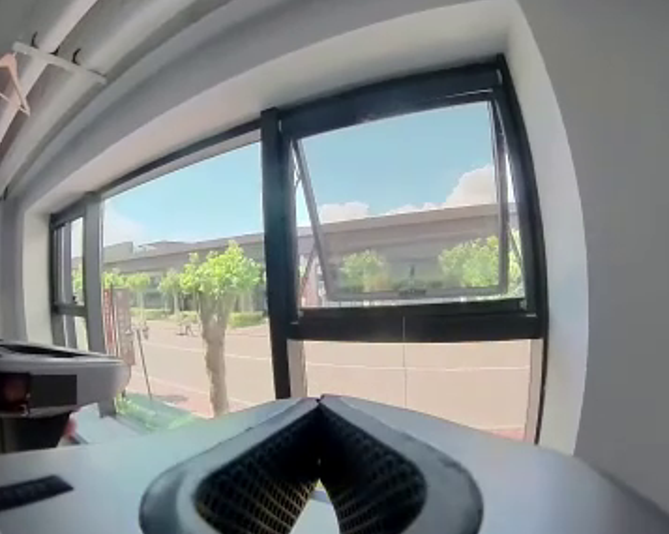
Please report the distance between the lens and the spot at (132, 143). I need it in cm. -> It's about 112.5 cm away.
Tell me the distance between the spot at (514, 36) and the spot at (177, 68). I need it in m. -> It's about 1.228 m.
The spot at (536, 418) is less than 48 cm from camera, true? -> No
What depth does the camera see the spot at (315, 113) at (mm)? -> Estimated at 1009 mm.
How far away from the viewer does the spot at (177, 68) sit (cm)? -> The camera is 92.1 cm from the spot at (177, 68).
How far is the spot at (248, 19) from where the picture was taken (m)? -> The depth is 0.792 m.
